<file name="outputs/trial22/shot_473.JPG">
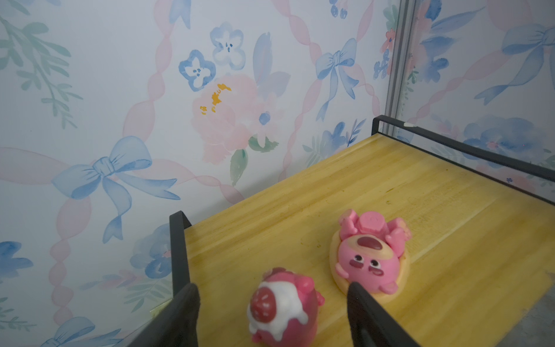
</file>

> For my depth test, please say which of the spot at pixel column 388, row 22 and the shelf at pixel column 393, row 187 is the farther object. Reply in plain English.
Of the spot at pixel column 388, row 22 and the shelf at pixel column 393, row 187, the camera is farther from the spot at pixel column 388, row 22.
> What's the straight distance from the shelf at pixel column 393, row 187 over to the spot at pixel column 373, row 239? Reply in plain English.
Between the shelf at pixel column 393, row 187 and the spot at pixel column 373, row 239, the distance is 105 mm.
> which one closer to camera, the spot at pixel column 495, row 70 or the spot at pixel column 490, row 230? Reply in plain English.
Of the spot at pixel column 490, row 230 and the spot at pixel column 495, row 70, the one nearer the lens is the spot at pixel column 490, row 230.
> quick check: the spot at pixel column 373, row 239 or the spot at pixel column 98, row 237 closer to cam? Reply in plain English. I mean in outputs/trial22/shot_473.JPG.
Between the spot at pixel column 373, row 239 and the spot at pixel column 98, row 237, the one closer to the camera is the spot at pixel column 373, row 239.
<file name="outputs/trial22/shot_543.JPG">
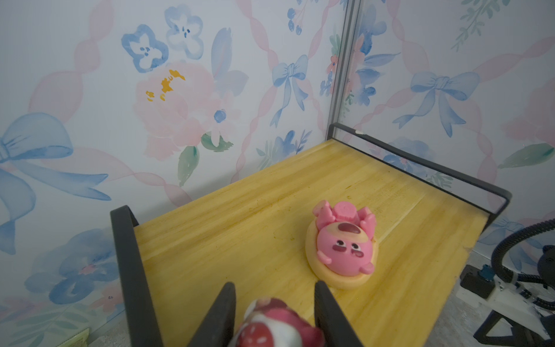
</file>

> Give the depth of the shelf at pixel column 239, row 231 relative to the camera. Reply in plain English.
From where the picture was taken, the shelf at pixel column 239, row 231 is about 178 mm away.
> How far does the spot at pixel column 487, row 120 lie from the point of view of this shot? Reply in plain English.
The range from the camera to the spot at pixel column 487, row 120 is 510 mm.
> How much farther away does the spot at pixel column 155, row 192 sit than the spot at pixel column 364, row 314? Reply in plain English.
The depth of the spot at pixel column 155, row 192 minus the depth of the spot at pixel column 364, row 314 comes out to 276 mm.
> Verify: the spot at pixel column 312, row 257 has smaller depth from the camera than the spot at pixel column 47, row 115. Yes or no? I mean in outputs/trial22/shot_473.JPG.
yes
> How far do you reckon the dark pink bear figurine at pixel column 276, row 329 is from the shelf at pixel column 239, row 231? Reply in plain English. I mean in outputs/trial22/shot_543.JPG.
The direct distance between the dark pink bear figurine at pixel column 276, row 329 and the shelf at pixel column 239, row 231 works out to 116 mm.
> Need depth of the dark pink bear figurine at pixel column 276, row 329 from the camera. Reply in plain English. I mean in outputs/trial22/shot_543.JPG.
The range from the camera to the dark pink bear figurine at pixel column 276, row 329 is 67 mm.
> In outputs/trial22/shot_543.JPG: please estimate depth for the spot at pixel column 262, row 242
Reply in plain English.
Judging by eye, the spot at pixel column 262, row 242 is 169 mm from the camera.
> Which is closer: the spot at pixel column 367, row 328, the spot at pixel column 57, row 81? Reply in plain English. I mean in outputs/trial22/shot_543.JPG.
Comparing how far the spot at pixel column 367, row 328 and the spot at pixel column 57, row 81 are from the camera, the nearer is the spot at pixel column 367, row 328.
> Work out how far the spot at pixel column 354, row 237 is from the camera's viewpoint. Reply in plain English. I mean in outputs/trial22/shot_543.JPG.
The distance from the camera to the spot at pixel column 354, row 237 is 130 mm.
